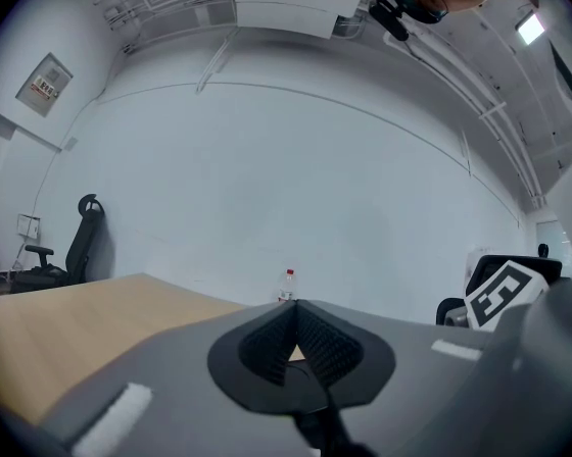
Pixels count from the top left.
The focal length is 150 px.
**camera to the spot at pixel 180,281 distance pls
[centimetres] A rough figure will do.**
approximately 73 cm

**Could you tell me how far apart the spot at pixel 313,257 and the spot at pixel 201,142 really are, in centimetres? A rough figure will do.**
approximately 93 cm

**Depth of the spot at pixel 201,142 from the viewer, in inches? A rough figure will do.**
approximately 32 in

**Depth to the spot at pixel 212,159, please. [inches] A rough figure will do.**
approximately 31 in

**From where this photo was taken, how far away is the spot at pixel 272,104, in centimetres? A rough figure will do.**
approximately 86 cm

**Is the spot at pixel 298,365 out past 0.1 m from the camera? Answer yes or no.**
yes

